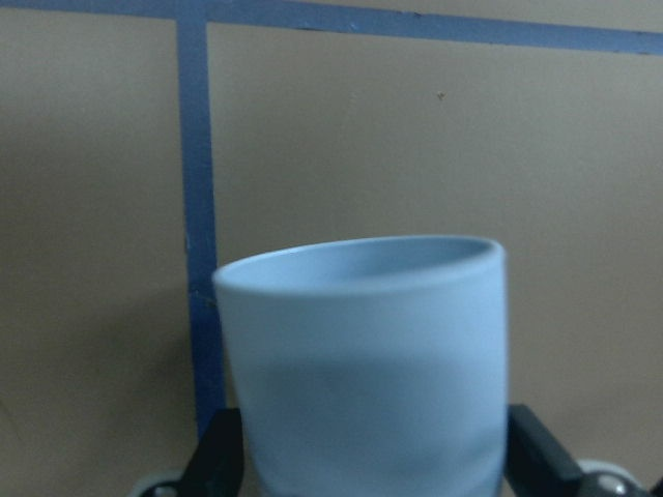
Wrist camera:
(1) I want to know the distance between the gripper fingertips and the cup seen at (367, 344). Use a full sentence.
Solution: The cup seen at (367, 344) sits 5.9 cm from the gripper's fingertips.
